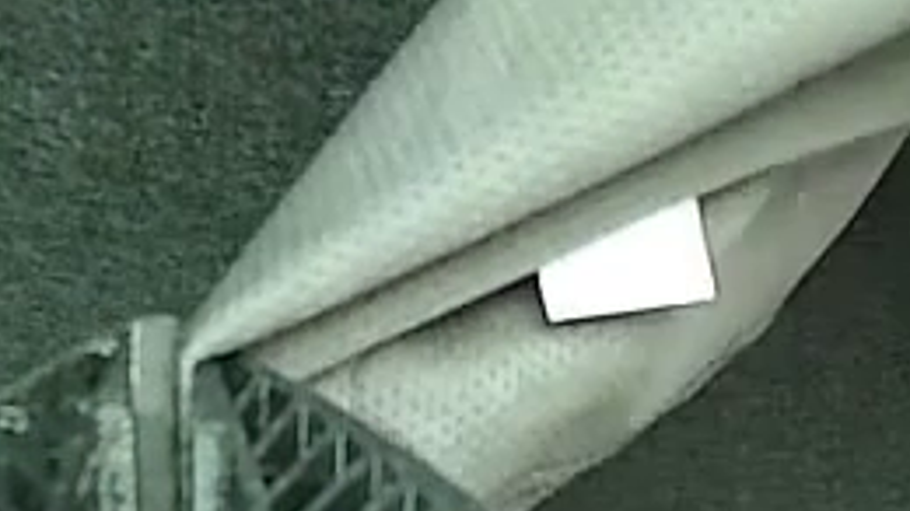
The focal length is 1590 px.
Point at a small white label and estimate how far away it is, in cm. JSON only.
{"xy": [631, 264], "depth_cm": 15.3}
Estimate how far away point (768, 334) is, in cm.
20.1
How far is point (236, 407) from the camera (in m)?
0.13
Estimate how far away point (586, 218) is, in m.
0.15
